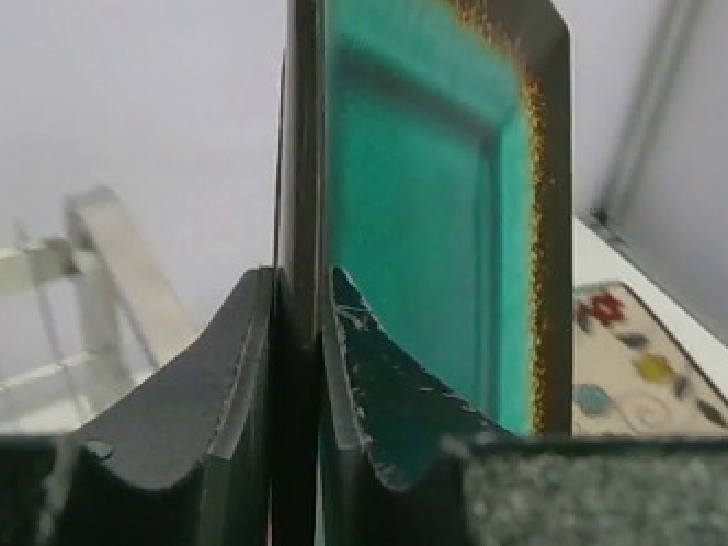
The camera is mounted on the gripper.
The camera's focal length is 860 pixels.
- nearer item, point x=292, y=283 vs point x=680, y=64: point x=292, y=283
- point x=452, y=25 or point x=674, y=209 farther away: point x=674, y=209
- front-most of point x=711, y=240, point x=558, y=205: point x=558, y=205
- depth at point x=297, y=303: 12.0 centimeters
